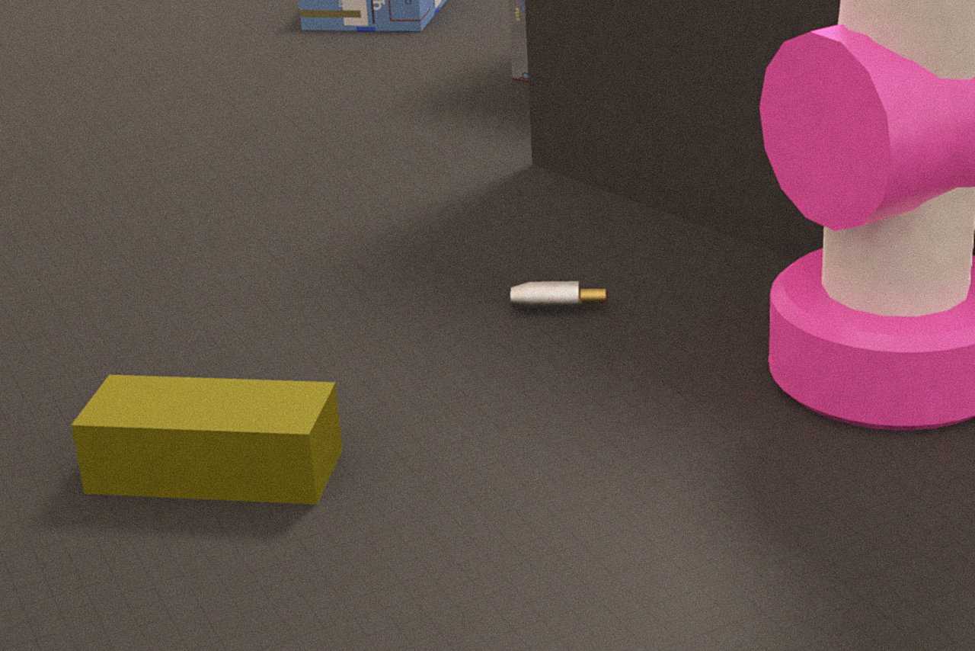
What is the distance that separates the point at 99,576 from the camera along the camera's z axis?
49.9cm

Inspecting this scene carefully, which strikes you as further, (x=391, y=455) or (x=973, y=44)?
(x=391, y=455)

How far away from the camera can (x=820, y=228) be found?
655 mm

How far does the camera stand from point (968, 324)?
53.8 centimetres

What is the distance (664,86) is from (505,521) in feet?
0.825

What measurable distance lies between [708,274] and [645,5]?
0.116 meters

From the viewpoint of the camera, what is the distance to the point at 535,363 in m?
0.605

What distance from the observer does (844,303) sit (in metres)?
0.555

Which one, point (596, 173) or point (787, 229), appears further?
point (596, 173)

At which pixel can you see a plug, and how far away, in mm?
(554,296), 634 mm

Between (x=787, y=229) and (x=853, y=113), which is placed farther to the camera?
(x=787, y=229)

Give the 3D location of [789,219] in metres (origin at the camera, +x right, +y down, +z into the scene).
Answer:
(0.120, -0.042, 0.666)

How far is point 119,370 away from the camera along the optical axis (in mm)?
618

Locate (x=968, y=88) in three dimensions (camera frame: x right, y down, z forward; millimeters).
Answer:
(146, -72, 510)

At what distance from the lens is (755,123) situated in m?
0.664

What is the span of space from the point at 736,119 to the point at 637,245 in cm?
6.6

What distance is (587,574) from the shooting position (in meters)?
0.487

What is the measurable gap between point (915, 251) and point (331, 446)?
0.198 metres
